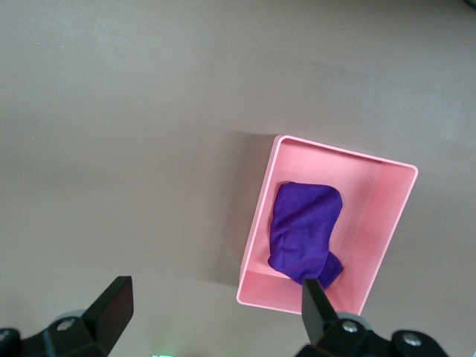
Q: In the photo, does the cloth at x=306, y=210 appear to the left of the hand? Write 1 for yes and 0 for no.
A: 0
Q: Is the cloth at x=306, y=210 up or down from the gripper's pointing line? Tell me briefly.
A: Shift down.
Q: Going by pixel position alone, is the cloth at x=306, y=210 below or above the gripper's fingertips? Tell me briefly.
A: In the camera image, the cloth at x=306, y=210 is above the gripper's fingertips.
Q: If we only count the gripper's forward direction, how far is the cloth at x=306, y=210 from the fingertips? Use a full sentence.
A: The fingertips would draw level with the cloth at x=306, y=210 after a forward move of 407 mm.
